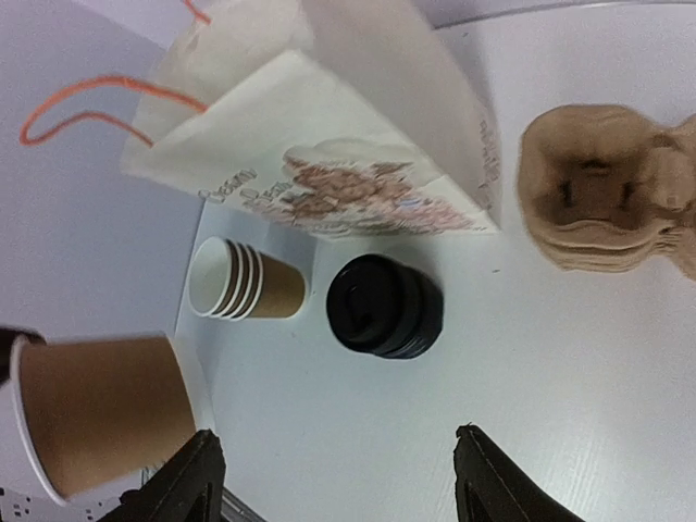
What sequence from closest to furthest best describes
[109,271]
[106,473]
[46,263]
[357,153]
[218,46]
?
[106,473] < [357,153] < [218,46] < [46,263] < [109,271]

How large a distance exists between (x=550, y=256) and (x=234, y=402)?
0.46 metres

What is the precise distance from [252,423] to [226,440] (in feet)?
0.25

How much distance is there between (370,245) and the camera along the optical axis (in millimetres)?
423

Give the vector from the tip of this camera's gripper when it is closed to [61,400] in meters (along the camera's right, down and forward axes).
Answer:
(-0.116, 0.006, 0.025)

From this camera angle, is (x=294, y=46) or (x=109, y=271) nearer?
(x=294, y=46)

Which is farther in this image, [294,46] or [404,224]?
[404,224]

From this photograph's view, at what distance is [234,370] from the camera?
0.53m

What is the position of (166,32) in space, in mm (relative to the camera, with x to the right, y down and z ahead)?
(-309, -410, 532)

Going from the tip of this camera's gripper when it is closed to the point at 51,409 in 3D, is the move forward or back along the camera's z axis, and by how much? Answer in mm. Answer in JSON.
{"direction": "forward", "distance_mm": 20}

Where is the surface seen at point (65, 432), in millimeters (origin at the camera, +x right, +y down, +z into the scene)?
(-111, 69, 112)

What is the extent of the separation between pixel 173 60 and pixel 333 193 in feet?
0.59

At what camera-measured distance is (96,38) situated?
1.555 ft

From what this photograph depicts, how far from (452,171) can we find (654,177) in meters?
0.14

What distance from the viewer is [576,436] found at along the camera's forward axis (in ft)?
0.80

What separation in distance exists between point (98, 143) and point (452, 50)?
56.5 cm

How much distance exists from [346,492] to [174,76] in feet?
1.47

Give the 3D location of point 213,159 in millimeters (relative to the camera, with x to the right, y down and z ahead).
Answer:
(-84, -68, 234)

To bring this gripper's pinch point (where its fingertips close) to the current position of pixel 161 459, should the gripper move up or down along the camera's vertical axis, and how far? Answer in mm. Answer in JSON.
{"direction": "down", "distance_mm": 35}

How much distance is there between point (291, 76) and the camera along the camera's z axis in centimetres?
14.4

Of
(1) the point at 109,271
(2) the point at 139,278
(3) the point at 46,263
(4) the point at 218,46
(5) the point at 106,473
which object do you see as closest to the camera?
(5) the point at 106,473

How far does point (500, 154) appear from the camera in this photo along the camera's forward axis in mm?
344

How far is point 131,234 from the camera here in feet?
1.92

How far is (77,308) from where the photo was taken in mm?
519

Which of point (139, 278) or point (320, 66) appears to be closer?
point (320, 66)

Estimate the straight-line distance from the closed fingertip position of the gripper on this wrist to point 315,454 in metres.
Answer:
0.36

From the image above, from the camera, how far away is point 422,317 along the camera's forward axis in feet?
1.06
